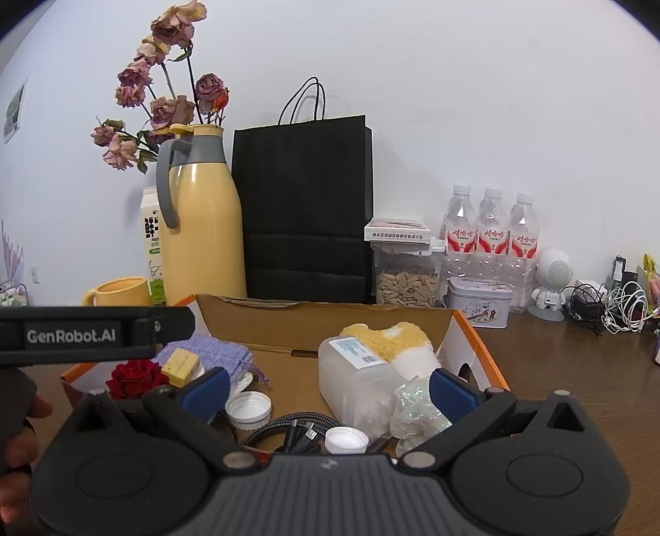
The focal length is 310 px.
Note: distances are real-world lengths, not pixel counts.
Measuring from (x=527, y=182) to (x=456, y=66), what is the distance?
0.886 ft

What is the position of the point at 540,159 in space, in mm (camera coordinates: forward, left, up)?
(454, -410, 271)

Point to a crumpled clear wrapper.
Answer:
[417, 408]

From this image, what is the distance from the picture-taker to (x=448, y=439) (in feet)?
0.208

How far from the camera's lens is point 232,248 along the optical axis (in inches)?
17.44

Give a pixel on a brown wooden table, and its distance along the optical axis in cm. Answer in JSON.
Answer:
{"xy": [578, 371], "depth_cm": 30.2}

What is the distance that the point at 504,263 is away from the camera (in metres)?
0.490

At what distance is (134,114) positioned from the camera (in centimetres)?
61.9

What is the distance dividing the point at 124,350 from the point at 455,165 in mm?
582

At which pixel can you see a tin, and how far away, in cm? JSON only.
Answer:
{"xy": [481, 301], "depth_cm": 44.0}

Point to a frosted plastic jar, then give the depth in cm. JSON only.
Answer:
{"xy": [359, 379], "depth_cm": 21.5}

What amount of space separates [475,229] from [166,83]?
816mm

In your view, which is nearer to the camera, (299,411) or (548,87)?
(299,411)

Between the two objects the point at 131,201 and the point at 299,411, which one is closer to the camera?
the point at 299,411

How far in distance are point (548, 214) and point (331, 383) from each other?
54.7 centimetres

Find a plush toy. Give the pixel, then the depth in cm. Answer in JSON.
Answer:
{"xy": [392, 334], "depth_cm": 29.9}

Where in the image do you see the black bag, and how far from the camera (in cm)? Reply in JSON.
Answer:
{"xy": [303, 206], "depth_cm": 49.3}

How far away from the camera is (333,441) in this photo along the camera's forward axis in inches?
7.39

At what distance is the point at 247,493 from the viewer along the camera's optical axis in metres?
0.045

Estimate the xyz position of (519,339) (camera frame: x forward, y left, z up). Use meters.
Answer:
(0.404, -0.289, -0.065)

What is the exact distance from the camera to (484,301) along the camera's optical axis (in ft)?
1.440

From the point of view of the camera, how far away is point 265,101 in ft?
1.789
